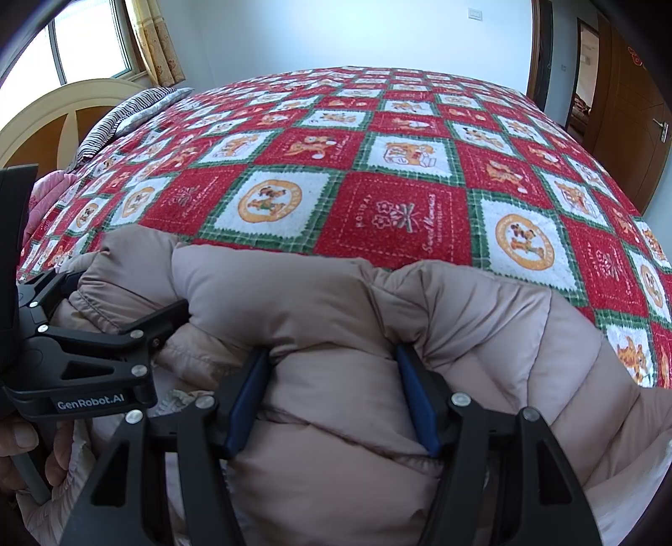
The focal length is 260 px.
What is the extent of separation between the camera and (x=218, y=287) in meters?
0.111

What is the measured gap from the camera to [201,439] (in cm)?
5.4

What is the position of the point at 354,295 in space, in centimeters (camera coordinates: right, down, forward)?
(1.1, 0.4, 10.8)

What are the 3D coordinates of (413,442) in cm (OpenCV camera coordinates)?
(2.8, 5.1, 7.0)

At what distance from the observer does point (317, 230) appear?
0.164 meters

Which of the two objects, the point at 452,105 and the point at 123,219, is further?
the point at 452,105

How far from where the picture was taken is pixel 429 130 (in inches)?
9.80

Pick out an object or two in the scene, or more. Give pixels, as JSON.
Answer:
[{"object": "striped pillow", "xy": [111, 122]}, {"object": "arched headboard", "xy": [63, 109]}]

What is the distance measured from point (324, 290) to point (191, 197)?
0.180 m

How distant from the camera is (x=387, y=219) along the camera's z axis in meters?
0.163

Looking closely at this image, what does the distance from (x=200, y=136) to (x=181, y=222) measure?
265 mm

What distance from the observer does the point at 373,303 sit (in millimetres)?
109

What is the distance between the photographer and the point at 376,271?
0.395ft

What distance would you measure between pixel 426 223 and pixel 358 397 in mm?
121

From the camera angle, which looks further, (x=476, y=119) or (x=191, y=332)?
(x=476, y=119)

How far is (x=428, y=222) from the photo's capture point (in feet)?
0.515

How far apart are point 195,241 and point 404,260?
147 millimetres
